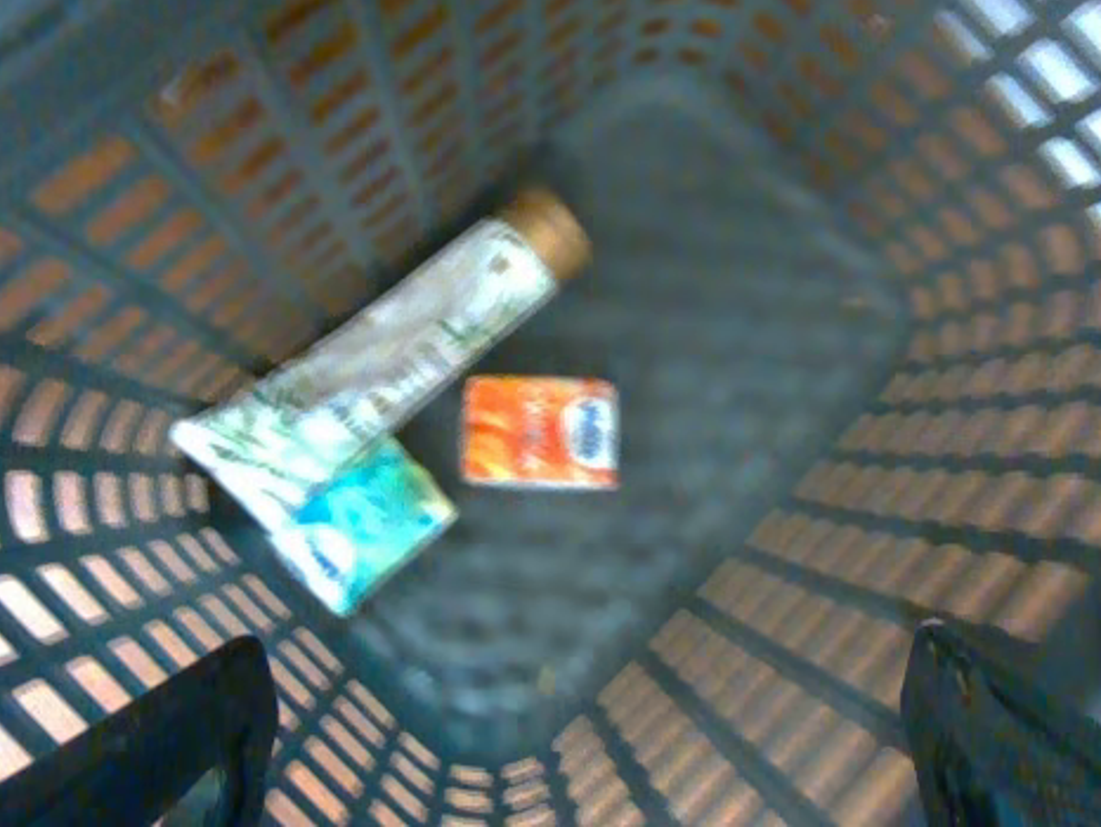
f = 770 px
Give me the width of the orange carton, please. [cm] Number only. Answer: 8.1
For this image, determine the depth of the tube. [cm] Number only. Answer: 36.8
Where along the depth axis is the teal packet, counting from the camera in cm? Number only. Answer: 36.4
